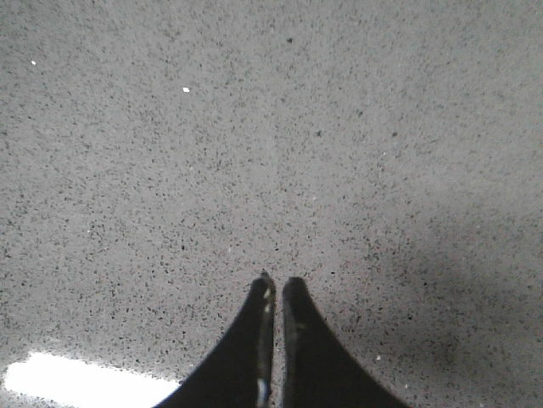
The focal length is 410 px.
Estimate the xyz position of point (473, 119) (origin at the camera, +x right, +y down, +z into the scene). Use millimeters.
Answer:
(158, -60, 333)

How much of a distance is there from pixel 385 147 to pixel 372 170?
0.022 m

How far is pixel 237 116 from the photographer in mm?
347

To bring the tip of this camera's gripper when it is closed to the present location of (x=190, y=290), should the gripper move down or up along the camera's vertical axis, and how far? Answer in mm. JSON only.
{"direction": "down", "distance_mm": 38}

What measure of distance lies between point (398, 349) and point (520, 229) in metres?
0.126

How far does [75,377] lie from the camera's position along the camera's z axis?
0.292m

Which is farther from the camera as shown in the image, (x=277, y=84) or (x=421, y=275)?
(x=277, y=84)

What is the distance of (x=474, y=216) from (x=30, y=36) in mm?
411

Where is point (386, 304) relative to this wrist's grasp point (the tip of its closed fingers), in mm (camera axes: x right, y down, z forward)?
(78, 45, 177)

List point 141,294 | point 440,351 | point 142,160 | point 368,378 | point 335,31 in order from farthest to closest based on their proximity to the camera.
point 335,31, point 142,160, point 141,294, point 440,351, point 368,378

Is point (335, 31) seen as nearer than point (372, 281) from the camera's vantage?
No

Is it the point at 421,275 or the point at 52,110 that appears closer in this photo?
the point at 421,275

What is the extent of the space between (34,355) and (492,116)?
388mm

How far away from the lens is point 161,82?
1.185 feet

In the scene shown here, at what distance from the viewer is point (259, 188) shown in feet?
1.071

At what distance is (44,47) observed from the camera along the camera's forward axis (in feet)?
1.244

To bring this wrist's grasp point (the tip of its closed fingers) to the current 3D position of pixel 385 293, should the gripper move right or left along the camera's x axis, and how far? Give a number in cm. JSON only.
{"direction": "right", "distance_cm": 7.8}

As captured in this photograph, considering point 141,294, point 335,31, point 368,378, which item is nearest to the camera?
point 368,378

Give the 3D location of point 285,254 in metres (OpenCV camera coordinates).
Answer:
(0.008, 0.044, 0.309)

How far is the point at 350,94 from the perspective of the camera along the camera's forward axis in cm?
34.6

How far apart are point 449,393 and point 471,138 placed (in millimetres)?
186

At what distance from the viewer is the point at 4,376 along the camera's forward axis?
29.5 cm

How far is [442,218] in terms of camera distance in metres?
0.310

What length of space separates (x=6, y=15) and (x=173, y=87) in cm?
18.5

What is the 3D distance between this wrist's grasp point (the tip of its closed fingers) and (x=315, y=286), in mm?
189

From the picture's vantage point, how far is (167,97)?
14.03 inches

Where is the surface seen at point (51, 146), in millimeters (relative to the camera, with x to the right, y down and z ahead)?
(-186, -40, 348)
